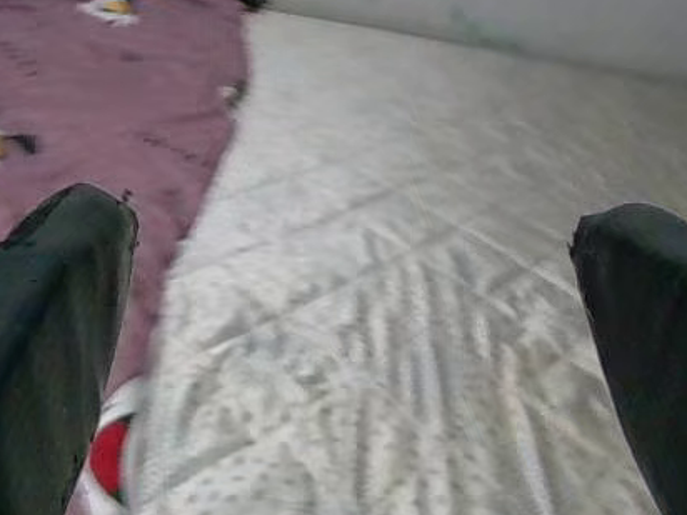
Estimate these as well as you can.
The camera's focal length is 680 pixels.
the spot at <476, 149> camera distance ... 99.0 centimeters
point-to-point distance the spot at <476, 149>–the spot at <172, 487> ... 68.2 centimeters
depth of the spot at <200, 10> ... 111.8 centimeters
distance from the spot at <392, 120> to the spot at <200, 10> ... 39.8 centimeters
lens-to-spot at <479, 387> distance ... 60.2 centimeters
